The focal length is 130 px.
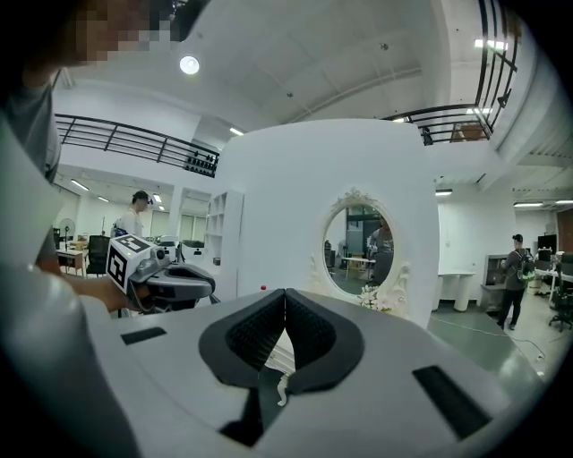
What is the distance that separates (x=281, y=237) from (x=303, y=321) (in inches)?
43.86

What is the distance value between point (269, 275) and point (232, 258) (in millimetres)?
670

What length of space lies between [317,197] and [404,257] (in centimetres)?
67.3

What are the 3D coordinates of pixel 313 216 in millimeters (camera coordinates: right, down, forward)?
(186, -80, 982)

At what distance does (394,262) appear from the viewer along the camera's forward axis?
1.889 ft

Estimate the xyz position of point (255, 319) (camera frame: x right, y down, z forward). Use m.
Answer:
(-0.020, 0.055, 0.071)

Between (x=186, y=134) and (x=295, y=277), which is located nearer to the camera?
(x=295, y=277)

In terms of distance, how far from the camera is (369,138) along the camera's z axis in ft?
2.387

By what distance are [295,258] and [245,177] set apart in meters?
1.442

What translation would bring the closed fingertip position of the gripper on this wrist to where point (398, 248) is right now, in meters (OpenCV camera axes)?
(0.565, 0.051, 0.466)

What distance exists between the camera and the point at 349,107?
3339 mm

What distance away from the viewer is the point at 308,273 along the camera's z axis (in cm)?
95.9

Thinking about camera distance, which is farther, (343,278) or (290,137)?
(290,137)

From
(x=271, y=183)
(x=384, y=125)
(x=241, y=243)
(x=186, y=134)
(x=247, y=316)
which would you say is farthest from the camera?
(x=186, y=134)

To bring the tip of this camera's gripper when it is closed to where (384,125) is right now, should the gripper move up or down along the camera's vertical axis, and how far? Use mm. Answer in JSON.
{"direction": "up", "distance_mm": 729}

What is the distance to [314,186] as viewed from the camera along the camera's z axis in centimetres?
100.1

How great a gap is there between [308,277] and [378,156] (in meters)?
0.922

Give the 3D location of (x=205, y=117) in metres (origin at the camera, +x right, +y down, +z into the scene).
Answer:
(-2.826, -3.763, 3.439)

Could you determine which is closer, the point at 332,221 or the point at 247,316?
the point at 247,316

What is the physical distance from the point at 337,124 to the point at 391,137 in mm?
454

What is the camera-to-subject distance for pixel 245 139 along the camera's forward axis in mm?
2175

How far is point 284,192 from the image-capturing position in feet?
4.065

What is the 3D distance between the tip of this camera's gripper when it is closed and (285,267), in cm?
105.8

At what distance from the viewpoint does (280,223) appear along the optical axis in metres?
1.224

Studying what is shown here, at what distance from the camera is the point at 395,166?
2.023 feet

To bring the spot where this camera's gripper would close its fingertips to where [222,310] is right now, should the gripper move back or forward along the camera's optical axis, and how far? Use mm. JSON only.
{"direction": "back", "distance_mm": 36}

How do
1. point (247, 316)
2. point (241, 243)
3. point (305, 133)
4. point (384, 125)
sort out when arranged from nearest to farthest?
point (247, 316), point (384, 125), point (305, 133), point (241, 243)
